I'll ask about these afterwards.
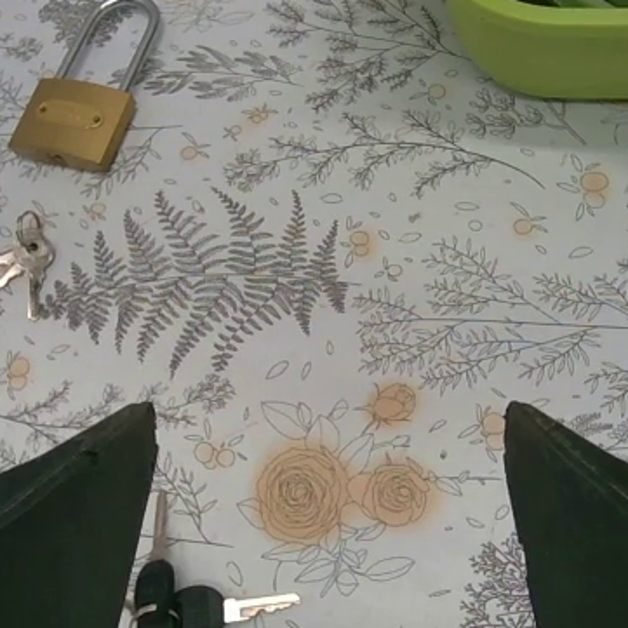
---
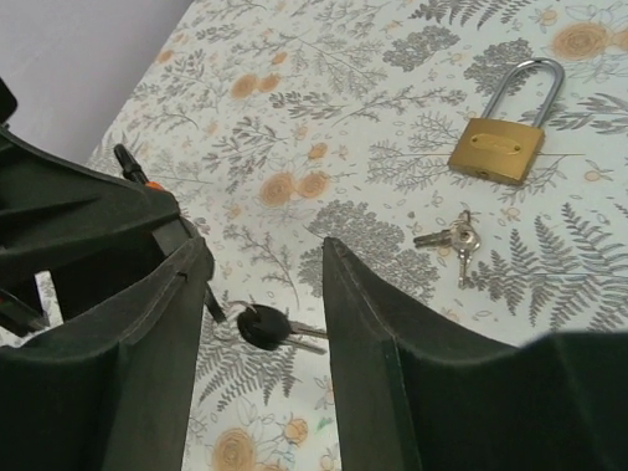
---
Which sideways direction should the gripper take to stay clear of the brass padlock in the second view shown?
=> left
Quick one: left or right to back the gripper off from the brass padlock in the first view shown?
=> right
